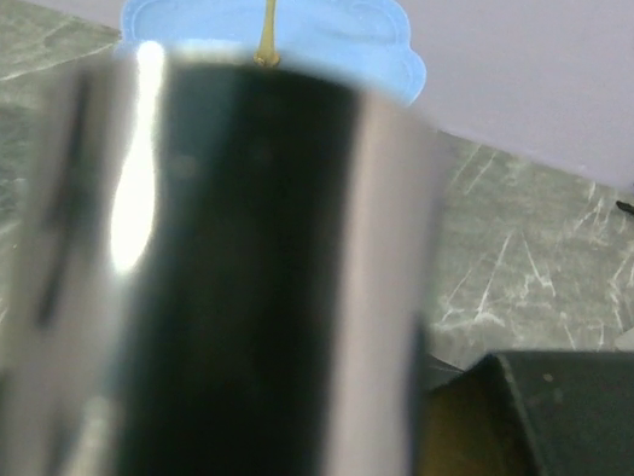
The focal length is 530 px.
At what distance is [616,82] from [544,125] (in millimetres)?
69

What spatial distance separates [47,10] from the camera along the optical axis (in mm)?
572

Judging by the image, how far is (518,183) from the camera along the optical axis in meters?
0.54

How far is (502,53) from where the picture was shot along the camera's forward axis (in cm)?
48.9

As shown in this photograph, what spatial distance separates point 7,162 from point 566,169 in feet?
1.79

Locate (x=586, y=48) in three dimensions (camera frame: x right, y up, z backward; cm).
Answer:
(22.8, 16.2, -46.8)

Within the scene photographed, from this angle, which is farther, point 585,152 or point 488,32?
point 585,152

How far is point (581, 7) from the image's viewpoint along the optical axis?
44.3 cm

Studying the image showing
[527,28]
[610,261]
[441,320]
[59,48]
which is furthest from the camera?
[59,48]

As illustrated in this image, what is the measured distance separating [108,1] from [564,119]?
0.49 metres

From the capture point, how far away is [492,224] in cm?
50.4

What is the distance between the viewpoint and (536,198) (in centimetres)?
53.0

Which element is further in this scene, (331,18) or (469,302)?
(469,302)

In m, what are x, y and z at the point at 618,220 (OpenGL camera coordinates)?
(0.284, 0.017, -0.533)

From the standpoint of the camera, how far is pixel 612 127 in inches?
20.29

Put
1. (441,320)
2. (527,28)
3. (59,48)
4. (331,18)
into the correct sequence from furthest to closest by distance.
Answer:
(59,48) > (527,28) > (441,320) > (331,18)

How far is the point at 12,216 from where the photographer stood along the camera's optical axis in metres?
0.42

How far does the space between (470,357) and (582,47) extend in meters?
0.28

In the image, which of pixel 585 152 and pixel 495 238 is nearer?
pixel 495 238

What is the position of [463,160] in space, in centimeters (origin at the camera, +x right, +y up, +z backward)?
(14.5, 7.9, -54.4)

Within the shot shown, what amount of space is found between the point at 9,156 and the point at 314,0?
1.083 feet

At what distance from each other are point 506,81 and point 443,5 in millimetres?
96

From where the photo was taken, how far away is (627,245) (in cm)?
51.6
